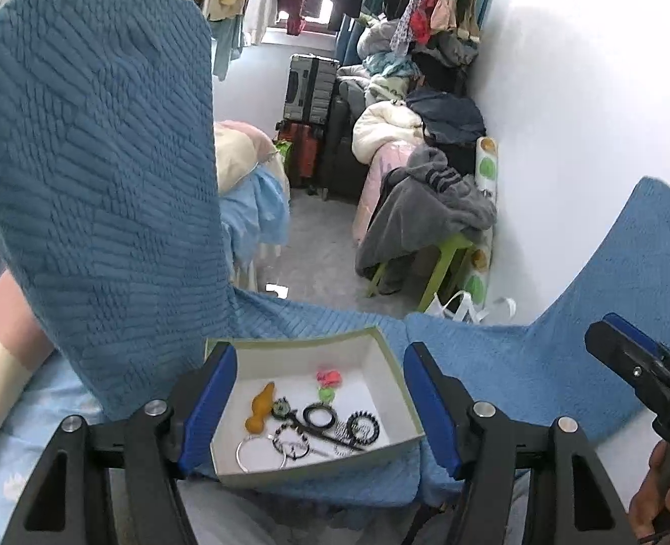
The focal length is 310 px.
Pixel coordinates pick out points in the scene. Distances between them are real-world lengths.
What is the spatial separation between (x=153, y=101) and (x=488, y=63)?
1.62m

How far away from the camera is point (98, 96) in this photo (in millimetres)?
160

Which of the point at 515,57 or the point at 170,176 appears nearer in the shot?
the point at 170,176

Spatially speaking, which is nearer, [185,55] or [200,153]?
[185,55]

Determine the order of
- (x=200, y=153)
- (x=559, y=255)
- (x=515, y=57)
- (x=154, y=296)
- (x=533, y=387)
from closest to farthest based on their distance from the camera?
1. (x=154, y=296)
2. (x=200, y=153)
3. (x=533, y=387)
4. (x=559, y=255)
5. (x=515, y=57)

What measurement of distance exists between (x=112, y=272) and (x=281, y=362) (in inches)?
10.65

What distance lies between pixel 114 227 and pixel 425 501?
55.3cm

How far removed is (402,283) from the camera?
1313 mm

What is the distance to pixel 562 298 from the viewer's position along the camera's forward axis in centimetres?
57.7

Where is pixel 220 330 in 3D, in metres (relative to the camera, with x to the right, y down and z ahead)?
(-0.187, 0.095, 0.478)

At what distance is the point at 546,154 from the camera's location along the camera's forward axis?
2.622 ft

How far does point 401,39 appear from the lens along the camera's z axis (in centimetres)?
102.6

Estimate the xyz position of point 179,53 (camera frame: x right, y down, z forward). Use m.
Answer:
(-0.171, -0.245, 0.250)

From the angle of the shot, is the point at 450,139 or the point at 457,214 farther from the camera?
the point at 450,139

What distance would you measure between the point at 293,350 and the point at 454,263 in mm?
938

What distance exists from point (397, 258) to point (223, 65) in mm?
1460

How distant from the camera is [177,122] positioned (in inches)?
11.58

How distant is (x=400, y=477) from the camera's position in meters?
0.36

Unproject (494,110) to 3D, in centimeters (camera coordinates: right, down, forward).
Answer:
(73.9, -73.2, 114.2)

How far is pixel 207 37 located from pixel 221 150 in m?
0.27

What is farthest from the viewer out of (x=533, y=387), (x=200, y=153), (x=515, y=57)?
(x=515, y=57)

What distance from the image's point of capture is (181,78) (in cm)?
27.3

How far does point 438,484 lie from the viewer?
36.0 centimetres
